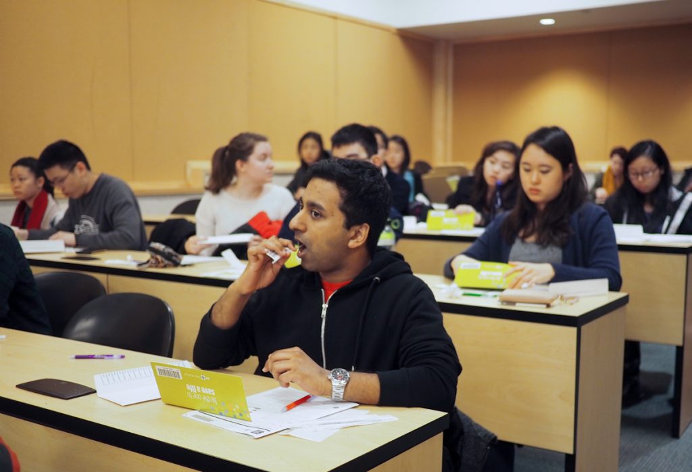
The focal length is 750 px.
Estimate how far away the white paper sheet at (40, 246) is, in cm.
402.0
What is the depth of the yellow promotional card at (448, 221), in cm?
471.5
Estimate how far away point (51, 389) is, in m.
1.712
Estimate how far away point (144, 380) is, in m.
1.741
